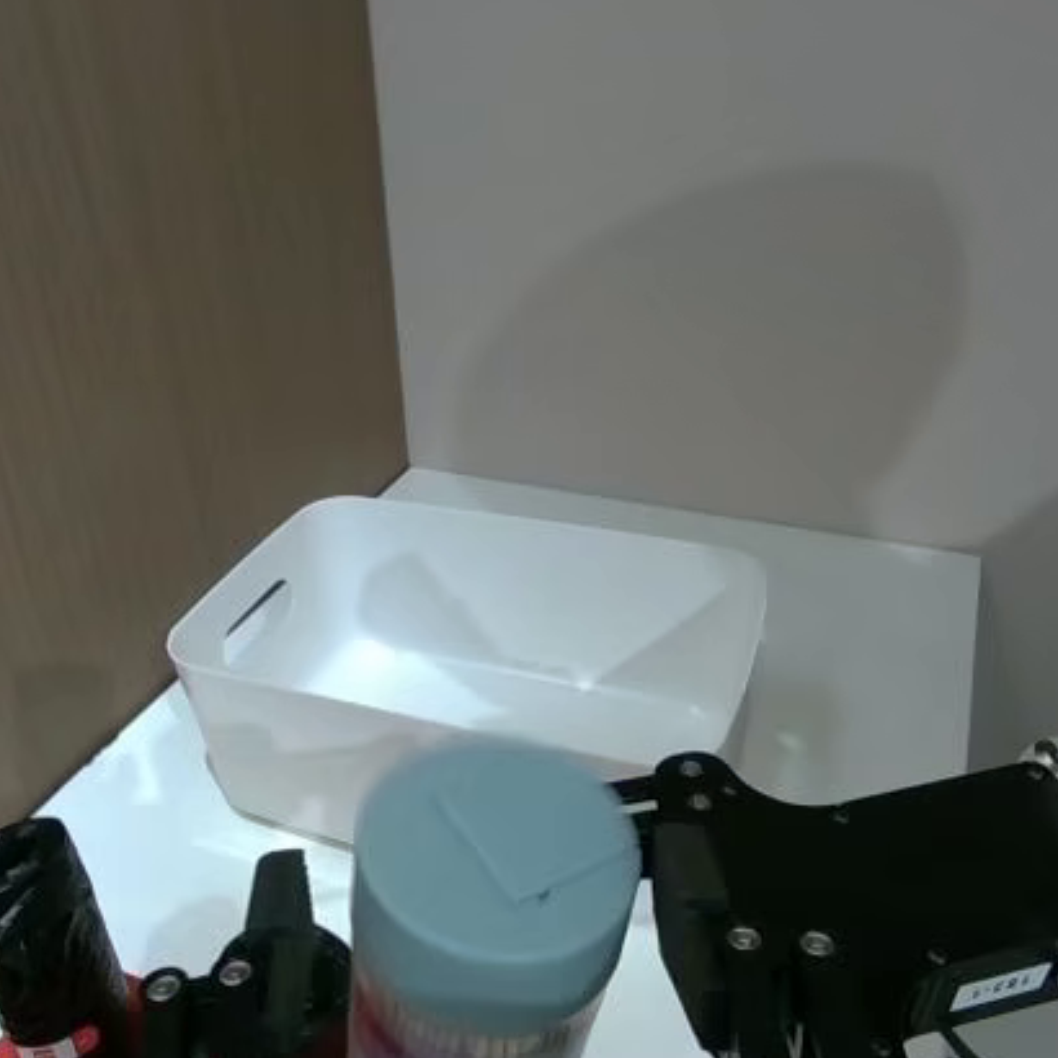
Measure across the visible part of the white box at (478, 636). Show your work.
Real size ≈ 31.7 cm
Edge pixels: (192, 705), (759, 570)
Size in pixels = √((759 - 192)² + (705 - 570)²) = 583 px
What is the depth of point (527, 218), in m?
0.79
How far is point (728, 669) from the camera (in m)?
0.60
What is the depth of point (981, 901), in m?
0.21
